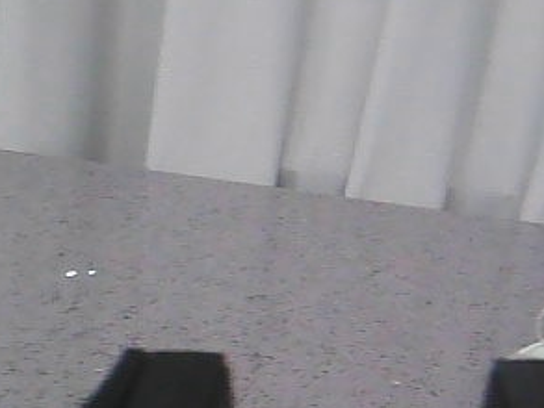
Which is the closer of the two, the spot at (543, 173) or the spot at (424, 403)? The spot at (424, 403) sits closer.
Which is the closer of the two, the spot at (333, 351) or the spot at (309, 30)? The spot at (333, 351) sits closer.
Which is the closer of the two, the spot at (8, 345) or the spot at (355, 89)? The spot at (8, 345) sits closer.
